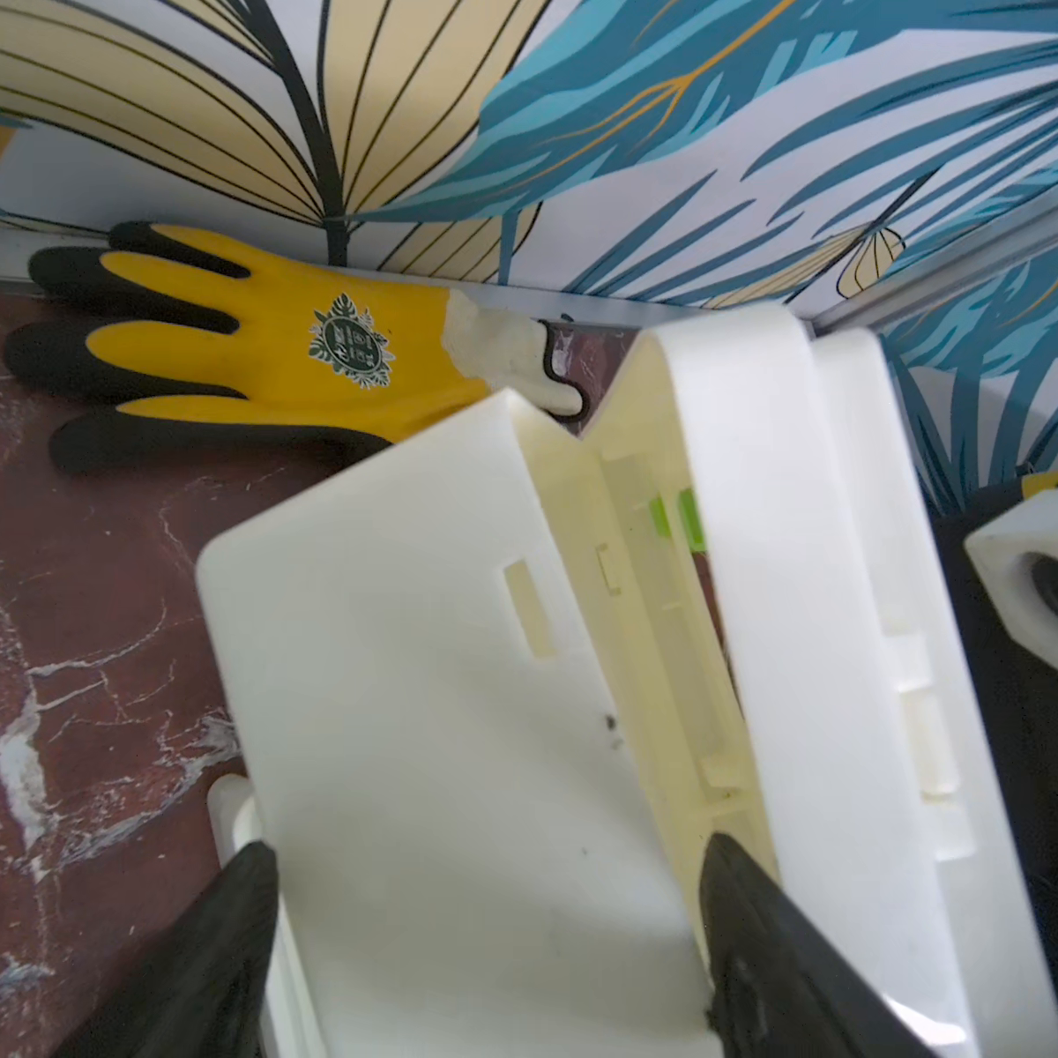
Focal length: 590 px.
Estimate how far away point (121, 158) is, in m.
0.225
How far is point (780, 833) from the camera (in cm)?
8.2
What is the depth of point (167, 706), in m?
0.218
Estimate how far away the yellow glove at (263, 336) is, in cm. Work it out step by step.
Physical span ≈ 23.6 cm
Edge pixels: (5, 353), (532, 319)
Span in pixels = √((532 − 5)² + (353 − 319)²) = 528 px
Depth = focal length × physical span / span in pixels = 590 × 23.6 / 528 = 26.4 cm
